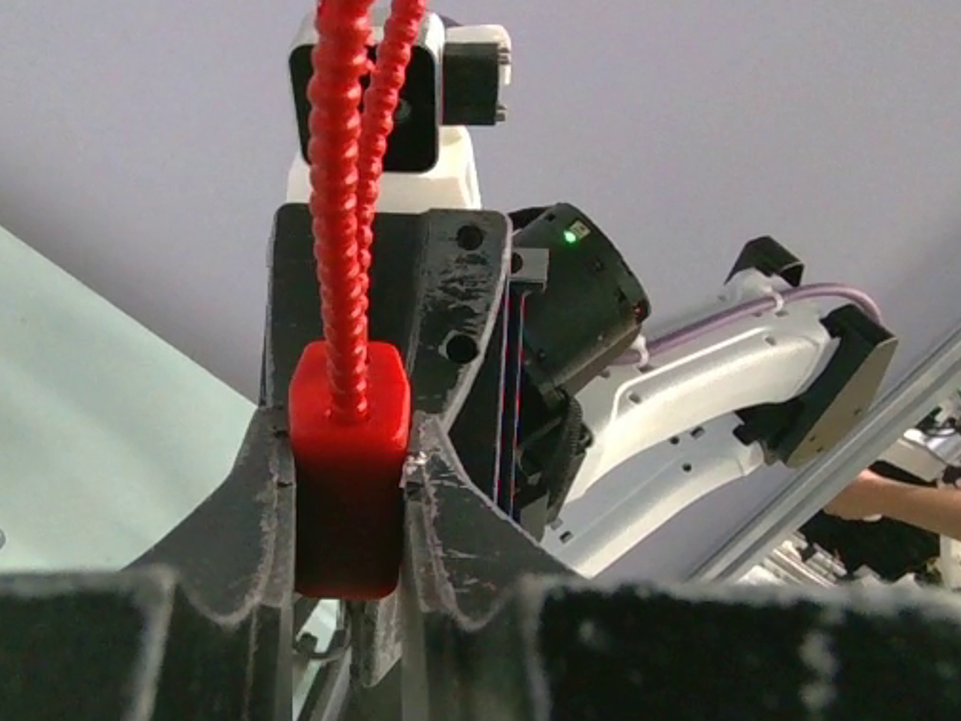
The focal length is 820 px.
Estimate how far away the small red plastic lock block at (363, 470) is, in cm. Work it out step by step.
Real span ≈ 1.5 cm
Edge pixels: (297, 470), (401, 470)
Apparent span = 401 − 297 = 104 px
Distance from the camera = focal length × real span / apparent span = 820 × 1.5 / 104 = 11.8 cm
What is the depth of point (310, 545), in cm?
8.6
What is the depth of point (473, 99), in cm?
22.8
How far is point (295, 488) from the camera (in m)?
0.10
